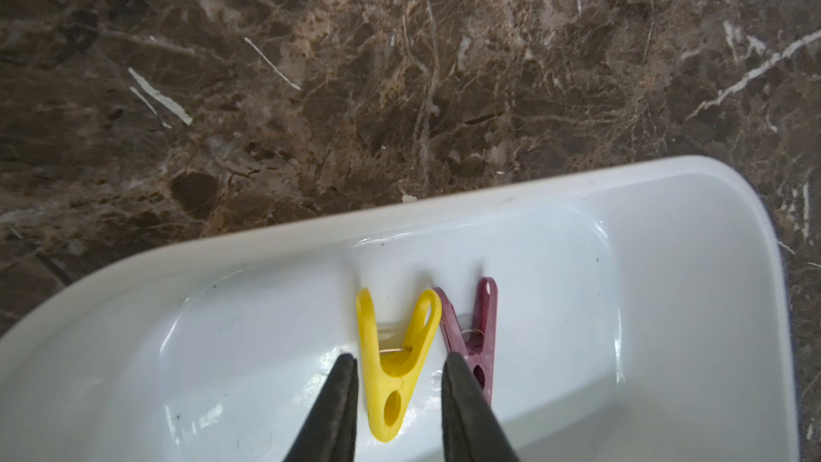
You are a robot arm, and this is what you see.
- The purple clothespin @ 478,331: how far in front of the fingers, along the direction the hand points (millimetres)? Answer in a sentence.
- The remaining forward travel before the fingers are even with the purple clothespin @ 478,331 is 43 millimetres.
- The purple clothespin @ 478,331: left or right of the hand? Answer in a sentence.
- The lateral correction needed for the purple clothespin @ 478,331 is to the right.
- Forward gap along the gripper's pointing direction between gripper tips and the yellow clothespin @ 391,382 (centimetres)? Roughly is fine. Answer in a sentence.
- The approach-axis offset between the TCP and the yellow clothespin @ 391,382 is 2 centimetres.
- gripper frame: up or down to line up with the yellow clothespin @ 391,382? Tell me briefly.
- The gripper should go down.
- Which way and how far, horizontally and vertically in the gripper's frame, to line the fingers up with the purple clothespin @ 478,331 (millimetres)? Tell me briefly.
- Go 37 millimetres right and 33 millimetres down.
